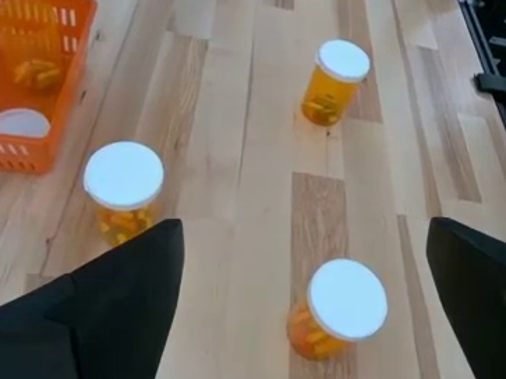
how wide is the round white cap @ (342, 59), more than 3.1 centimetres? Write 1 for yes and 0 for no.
1
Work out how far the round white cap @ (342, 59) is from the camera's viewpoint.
37.6 centimetres
